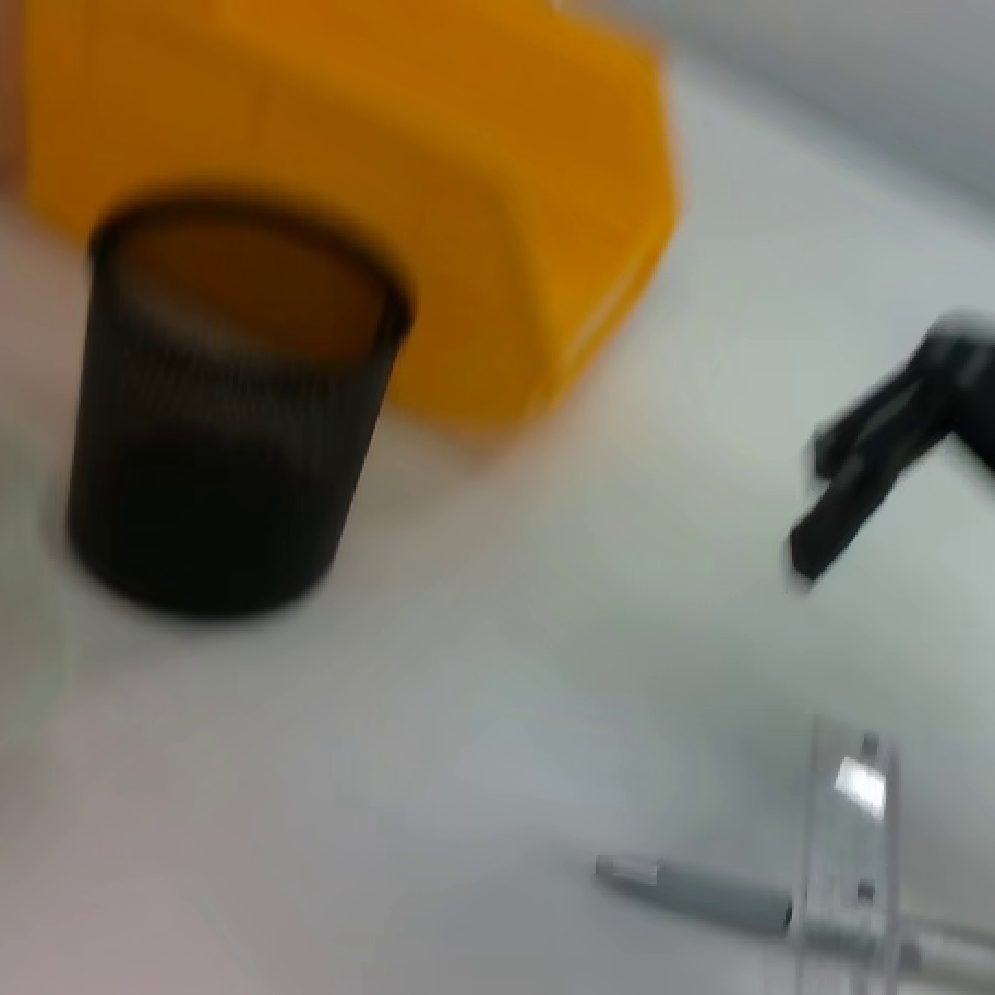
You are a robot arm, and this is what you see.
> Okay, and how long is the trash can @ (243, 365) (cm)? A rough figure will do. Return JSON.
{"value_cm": 12}
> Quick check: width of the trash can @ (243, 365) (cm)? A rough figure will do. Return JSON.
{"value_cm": 8}
